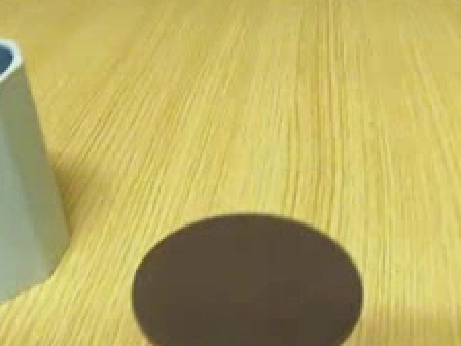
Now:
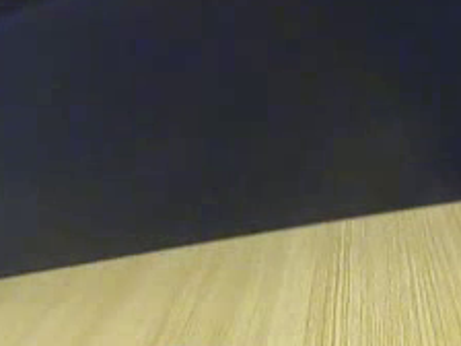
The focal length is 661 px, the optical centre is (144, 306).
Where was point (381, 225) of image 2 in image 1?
[373, 1]
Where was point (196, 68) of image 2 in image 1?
out of view
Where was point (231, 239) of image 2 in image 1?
out of view
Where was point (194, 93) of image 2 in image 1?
out of view
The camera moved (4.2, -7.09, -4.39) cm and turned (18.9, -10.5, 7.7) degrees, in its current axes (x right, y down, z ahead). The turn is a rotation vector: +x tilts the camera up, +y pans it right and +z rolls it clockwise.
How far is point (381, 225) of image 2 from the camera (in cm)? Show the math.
Same point in image 1: (373, 1)
Lens distortion: too large to triangulate
Estimated depth ~ 53.5 cm
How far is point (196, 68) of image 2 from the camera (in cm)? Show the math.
Same point in image 1: out of view, so can't triangulate
Estimated depth ~ 54.4 cm
